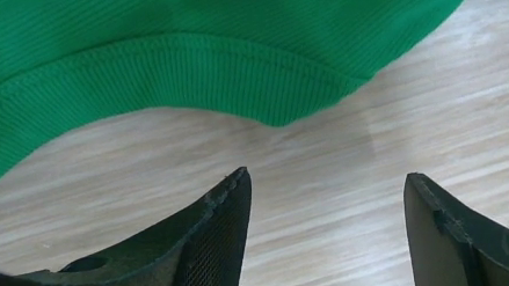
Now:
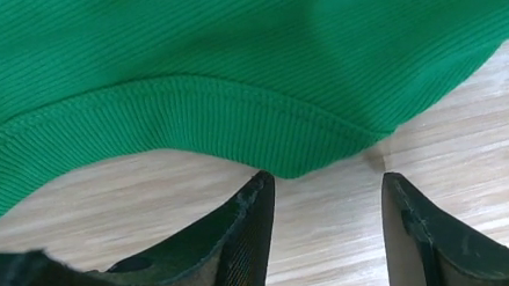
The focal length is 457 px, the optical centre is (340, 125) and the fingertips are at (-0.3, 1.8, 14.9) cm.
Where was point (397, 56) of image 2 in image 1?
[371, 5]
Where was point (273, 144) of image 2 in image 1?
[260, 94]
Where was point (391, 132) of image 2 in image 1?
[369, 78]
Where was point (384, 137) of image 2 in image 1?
[363, 83]
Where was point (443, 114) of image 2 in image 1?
[418, 67]
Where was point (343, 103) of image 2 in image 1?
[324, 51]
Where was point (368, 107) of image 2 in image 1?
[348, 54]
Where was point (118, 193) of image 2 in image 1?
[111, 156]
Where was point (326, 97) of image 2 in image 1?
[307, 46]
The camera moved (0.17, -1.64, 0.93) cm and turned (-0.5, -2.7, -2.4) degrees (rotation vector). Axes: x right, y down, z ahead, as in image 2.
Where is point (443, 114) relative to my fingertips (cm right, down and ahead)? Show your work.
In image 1: (418, 67)
Lens distortion: small
With the camera's turn undone = (418, 67) rotated by (0.5, 2.7, 2.4) degrees = (443, 66)
Disparity in y = 66 - 114 = -48 px
Pixels from centre = 66 - 125 = -59 px
Depth = (focal length * move down - pixels from centre * move ahead) / disparity = (457 * (-1.64) - (-59) * 0.93) / (-48) = (-749.48 - (-54.87)) / (-48) = -694.61 / (-48) = 14.5 cm
Right of the camera = (x - centre x) * depth / focal length = (443 - 340) * 14.5 / 457 = 3.3 cm
Down from the camera = (y - centre y) * depth / focal length = (114 - 125) * 14.5 / 457 = -0.3 cm
Offset = (right, down, depth) - fingertips = (3.3, -0.3, 14.5) - (-0.3, 1.8, 14.9) = (3.6, -2.1, -0.4) cm
Would closing now pinch that exact spot? maybe
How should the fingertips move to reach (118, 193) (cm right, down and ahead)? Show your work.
In image 1: (111, 156)
Lens distortion: small
With the camera's turn undone = (111, 156) rotated by (0.5, 2.7, 2.4) degrees = (136, 142)
Disparity in y = 142 - 193 = -51 px
Pixels from centre = 142 - 125 = 17 px
Depth = (focal length * move down - pixels from centre * move ahead) / disparity = (457 * (-1.64) - 17 * 0.93) / (-51) = (-749.48 - 15.81) / (-51) = -765.29 / (-51) = 15.0 cm
Right of the camera = (x - centre x) * depth / focal length = (118 - 340) * 15.0 / 457 = -7.3 cm
Down from the camera = (y - centre y) * depth / focal length = (193 - 125) * 15.0 / 457 = 2.2 cm
Offset = (right, down, depth) - fingertips = (-7.3, 2.2, 15.0) - (-0.3, 1.8, 14.9) = (-7.0, 0.4, 0.1) cm
Would closing now pinch that exact spot? no
